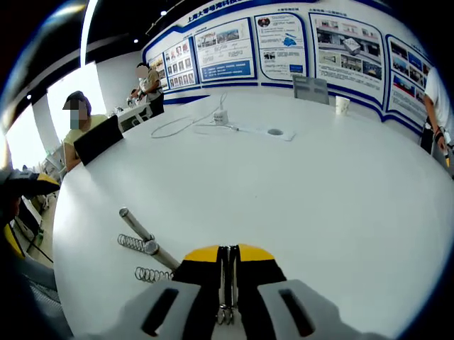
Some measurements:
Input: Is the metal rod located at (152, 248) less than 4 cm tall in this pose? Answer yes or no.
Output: No
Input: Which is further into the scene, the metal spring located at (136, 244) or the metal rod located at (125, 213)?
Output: The metal spring
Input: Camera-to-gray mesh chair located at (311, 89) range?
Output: 126.3 cm
